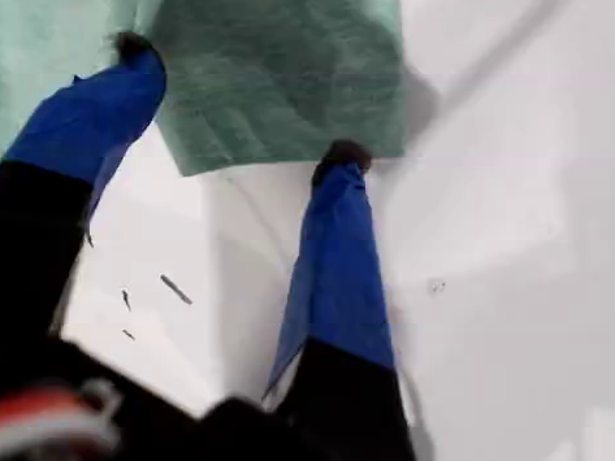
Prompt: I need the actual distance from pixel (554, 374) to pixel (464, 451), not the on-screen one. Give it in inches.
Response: Looks like 2.3 in.

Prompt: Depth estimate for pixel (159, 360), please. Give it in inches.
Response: It's roughly 12.2 in from the lens.

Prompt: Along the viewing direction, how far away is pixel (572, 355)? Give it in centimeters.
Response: Approximately 24.7 cm.

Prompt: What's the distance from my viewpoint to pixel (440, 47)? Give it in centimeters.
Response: Pixel (440, 47) sits about 20.1 cm away.

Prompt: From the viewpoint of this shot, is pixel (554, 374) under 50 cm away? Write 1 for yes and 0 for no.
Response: 1

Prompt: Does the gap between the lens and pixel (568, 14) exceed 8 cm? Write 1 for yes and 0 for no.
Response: 1

